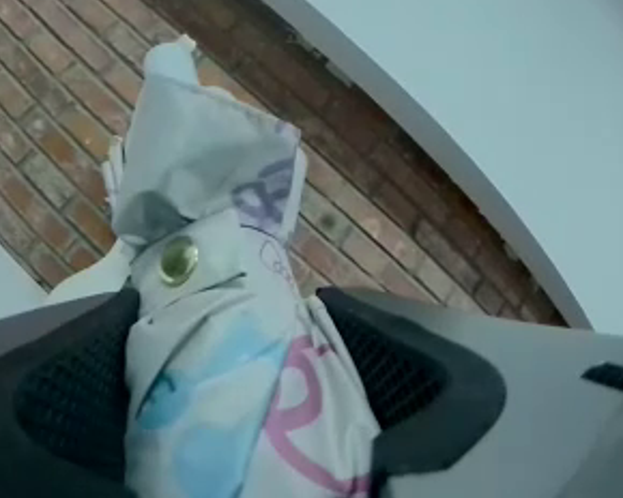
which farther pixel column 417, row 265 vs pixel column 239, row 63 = pixel column 417, row 265
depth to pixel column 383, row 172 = 640 millimeters
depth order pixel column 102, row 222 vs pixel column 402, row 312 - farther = pixel column 102, row 222
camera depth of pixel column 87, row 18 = 383 millimeters
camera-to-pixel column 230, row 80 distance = 503 millimeters
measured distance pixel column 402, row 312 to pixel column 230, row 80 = 532 millimeters
